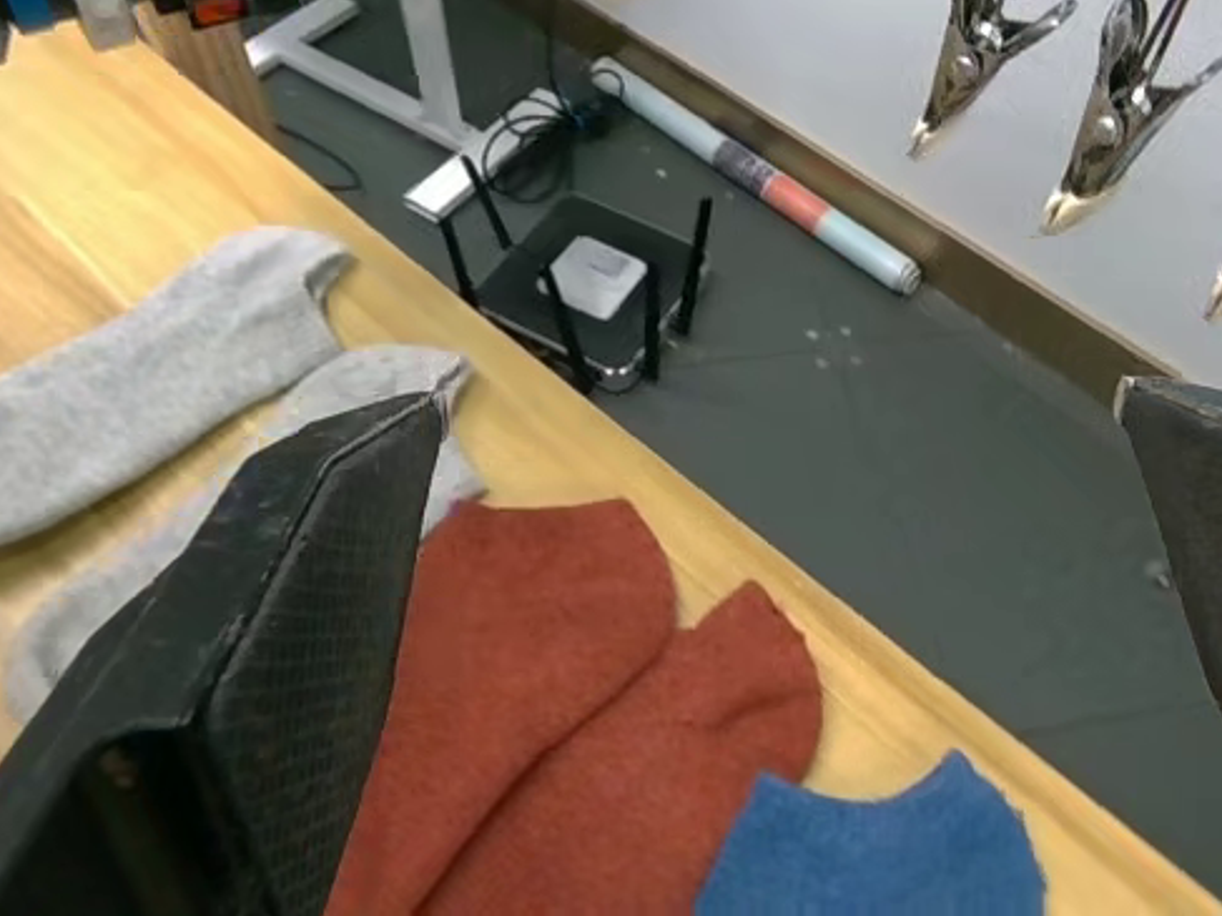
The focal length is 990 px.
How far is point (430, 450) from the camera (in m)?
0.10
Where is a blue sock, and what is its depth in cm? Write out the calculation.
Pixel: (937, 849)
Endpoints: (732, 832), (1025, 835)
Size in the image = sqrt((1025 - 732)^2 + (835 - 832)^2) = 293 px
Actual size ≈ 9.2 cm
Distance from the camera = focal length * actual size / size in the image = 990 * 9.2 / 293 = 31.1 cm
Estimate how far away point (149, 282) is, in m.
0.43
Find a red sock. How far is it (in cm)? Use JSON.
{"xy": [540, 606], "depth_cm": 33.6}
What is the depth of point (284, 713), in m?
0.07
